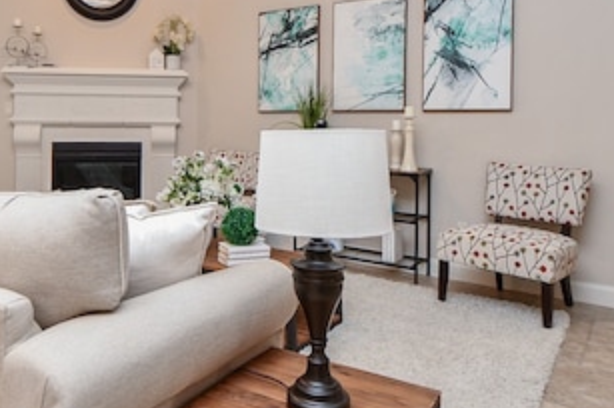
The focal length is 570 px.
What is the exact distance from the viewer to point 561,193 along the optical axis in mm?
3666

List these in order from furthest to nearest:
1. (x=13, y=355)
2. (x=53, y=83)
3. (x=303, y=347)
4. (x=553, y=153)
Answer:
(x=53, y=83)
(x=553, y=153)
(x=303, y=347)
(x=13, y=355)

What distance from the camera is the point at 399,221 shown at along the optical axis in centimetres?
427

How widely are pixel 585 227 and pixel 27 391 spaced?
3.59 metres

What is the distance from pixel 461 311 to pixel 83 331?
9.15ft

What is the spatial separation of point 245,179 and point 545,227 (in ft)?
7.00

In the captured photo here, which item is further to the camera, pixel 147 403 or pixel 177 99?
pixel 177 99

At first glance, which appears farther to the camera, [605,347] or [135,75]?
[135,75]

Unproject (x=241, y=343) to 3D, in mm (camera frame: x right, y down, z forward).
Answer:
(-178, 348, 1504)

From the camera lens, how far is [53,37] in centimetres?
475

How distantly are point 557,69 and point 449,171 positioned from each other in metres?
0.96

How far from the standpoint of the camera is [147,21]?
4963 mm

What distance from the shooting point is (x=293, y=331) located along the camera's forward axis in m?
2.65

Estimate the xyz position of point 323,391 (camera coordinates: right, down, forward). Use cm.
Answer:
(3, 41, 136)

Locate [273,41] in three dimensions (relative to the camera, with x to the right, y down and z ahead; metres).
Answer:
(-0.30, -1.40, 4.71)

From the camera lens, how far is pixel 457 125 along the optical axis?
13.6 ft

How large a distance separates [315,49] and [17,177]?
2.82m

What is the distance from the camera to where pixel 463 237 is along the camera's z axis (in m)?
3.54

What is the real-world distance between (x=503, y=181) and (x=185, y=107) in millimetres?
2798

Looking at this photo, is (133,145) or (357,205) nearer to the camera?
(357,205)

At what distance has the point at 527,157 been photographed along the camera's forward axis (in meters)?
3.95

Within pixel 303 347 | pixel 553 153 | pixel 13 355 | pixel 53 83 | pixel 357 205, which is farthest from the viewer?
pixel 53 83

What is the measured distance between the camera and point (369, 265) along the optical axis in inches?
179
